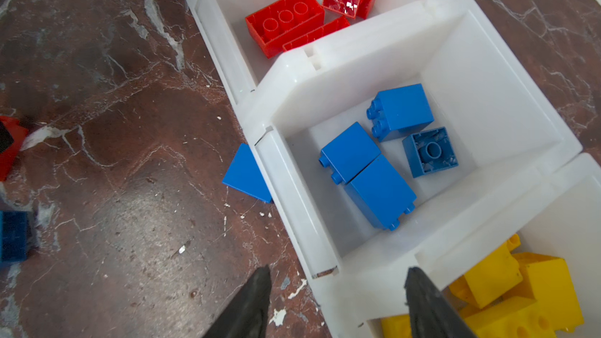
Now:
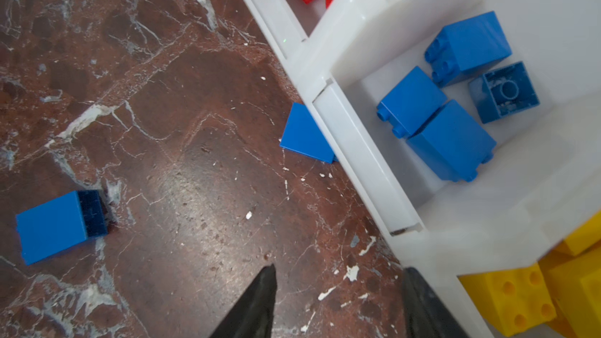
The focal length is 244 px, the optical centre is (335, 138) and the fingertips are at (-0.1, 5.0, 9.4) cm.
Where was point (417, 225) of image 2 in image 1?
[334, 269]
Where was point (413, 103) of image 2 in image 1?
[349, 154]
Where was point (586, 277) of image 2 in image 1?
[483, 328]
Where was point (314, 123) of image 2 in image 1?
[256, 165]
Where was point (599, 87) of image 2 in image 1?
[503, 155]
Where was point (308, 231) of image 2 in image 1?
[239, 270]
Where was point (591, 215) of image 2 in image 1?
[476, 263]
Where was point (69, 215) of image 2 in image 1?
out of view
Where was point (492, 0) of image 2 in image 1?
[426, 74]
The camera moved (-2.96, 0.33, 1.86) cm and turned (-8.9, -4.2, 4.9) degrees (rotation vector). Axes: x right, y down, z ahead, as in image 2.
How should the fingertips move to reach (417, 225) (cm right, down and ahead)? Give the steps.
Match in image 1: (334, 269)
Lens distortion: small
Corrected for the turn = (334, 269) rotated by (8.9, 4.2, -4.9) degrees = (360, 223)
Parallax in x = 360 − 417 = -57 px
Pixels from centre = 360 − 335 = 25 px
Depth = (focal length × move right − pixels from centre × move ahead) ÷ parallax = (244 × (-2.96) − 25 × 1.86) ÷ (-57) = (-722.24 − 46.5) ÷ (-57) = -768.74 ÷ (-57) = 13.5 cm
Right of the camera ≈ 4.5 cm
Down from the camera ≈ 4.5 cm
Offset = (right, down, depth) − fingertips = (4.5, 4.5, 13.5) − (-0.1, 5.0, 9.4) = (4.6, -0.5, 4.1) cm
If I closed now, would that point be between the fingertips? no
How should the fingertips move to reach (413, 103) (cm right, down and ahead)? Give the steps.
Match in image 1: (349, 154)
Lens distortion: small
Corrected for the turn = (349, 154) rotated by (8.9, 4.2, -4.9) degrees = (367, 114)
Parallax in x = 367 − 413 = -46 px
Pixels from centre = 367 − 335 = 32 px
Depth = (focal length × move right − pixels from centre × move ahead) ÷ parallax = (244 × (-2.96) − 32 × 1.86) ÷ (-46) = (-722.24 − 59.52) ÷ (-46) = -781.76 ÷ (-46) = 17.0 cm
Right of the camera = (x − centre x) × depth ÷ focal length = (413 − 335) × 17.0 ÷ 244 = 5.4 cm
Down from the camera = (y − centre y) × depth ÷ focal length = (103 − 138) × 17.0 ÷ 244 = -2.4 cm
Offset = (right, down, depth) − fingertips = (5.4, -2.4, 17.0) − (-0.1, 5.0, 9.4) = (5.5, -7.4, 7.6) cm
If I closed now, would that point be between the fingertips? no
